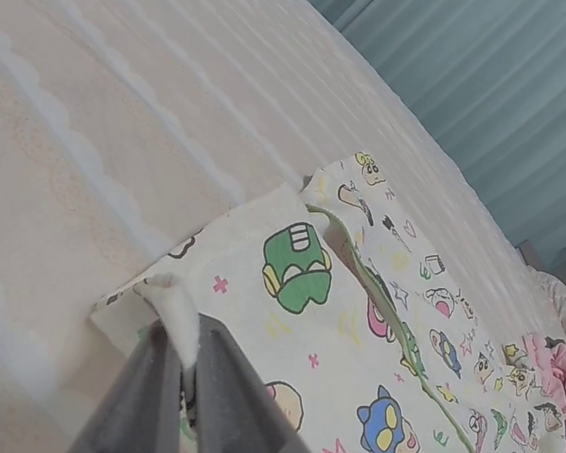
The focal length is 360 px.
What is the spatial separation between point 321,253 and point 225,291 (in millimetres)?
65

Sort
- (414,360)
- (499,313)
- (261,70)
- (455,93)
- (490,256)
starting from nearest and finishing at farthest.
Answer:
(414,360) → (261,70) → (499,313) → (490,256) → (455,93)

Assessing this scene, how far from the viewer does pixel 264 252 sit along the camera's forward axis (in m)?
0.188

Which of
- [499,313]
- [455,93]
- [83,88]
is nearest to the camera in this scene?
[83,88]

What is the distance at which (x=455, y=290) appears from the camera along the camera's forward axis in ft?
1.536

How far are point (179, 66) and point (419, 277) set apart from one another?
0.320 metres

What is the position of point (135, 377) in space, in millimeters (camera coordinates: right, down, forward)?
(-29, 33, 72)

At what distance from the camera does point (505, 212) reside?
1.693 metres

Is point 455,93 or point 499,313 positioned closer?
point 499,313

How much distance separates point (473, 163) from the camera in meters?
1.584

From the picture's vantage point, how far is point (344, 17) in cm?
134.8

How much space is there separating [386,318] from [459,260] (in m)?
0.379

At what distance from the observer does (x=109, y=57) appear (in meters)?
0.199

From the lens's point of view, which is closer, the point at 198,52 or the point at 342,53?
the point at 198,52

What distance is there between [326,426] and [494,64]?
159.7cm

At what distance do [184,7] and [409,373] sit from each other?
399 millimetres

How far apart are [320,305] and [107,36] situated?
22.5cm

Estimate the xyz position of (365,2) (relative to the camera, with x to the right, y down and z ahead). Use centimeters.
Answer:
(37.4, -86.6, 130.1)

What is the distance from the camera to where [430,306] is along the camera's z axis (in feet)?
1.254

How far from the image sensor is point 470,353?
41.0 cm

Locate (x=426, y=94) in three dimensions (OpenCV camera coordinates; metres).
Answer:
(0.619, -0.516, 1.457)

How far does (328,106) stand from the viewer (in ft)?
1.620

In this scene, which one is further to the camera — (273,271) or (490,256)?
(490,256)
